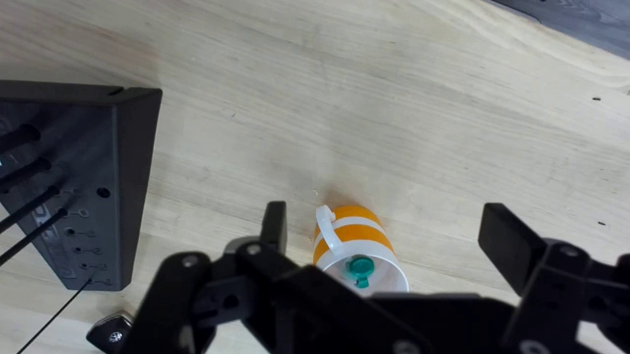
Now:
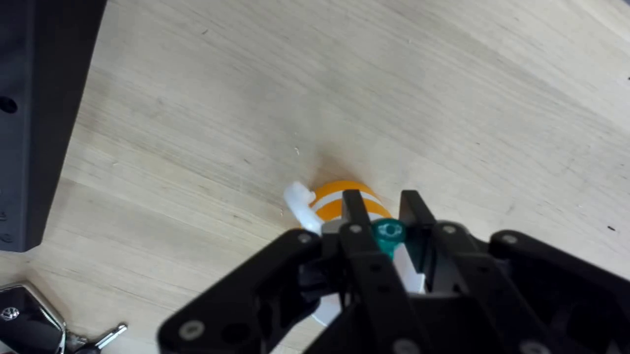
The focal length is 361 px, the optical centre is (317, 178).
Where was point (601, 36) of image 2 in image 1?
[560, 69]
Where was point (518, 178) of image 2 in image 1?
[507, 191]
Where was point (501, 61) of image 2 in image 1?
[475, 101]
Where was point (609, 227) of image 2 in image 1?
[599, 222]
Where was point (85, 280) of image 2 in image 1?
hidden
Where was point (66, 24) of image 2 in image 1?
[136, 130]
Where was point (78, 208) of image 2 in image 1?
[155, 253]
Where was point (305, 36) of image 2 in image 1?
[310, 106]
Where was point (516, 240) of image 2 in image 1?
on the gripper
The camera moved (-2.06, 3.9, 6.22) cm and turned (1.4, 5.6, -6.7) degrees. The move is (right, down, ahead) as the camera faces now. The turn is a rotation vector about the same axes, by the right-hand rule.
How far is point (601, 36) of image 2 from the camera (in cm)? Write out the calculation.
Same point in image 1: (560, 69)
Lens distortion: small
Without the rotation = (560, 69) rotated by (-1.4, -5.6, 6.7) degrees = (520, 110)
Disparity in x = 520 - 601 = -81 px
Pixels from centre = 520 - 317 = 203 px
Depth = (focal length × move right - pixels from centre × move ahead) / disparity = (361 × (-2.06) - 203 × 6.22) / (-81) = (-743.66 - 1262.66) / (-81) = -2006.32 / (-81) = 24.8 cm
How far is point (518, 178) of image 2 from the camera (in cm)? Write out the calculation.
Same point in image 1: (507, 191)
Lens distortion: small
Without the rotation = (507, 191) rotated by (-1.4, -5.6, 6.7) degrees = (461, 218)
Disparity in x = 461 - 518 = -57 px
Pixels from centre = 461 - 317 = 144 px
Depth = (focal length × move right - pixels from centre × move ahead) / disparity = (361 × (-2.06) - 144 × 6.22) / (-57) = (-743.66 - 895.68) / (-57) = -1639.34 / (-57) = 28.8 cm
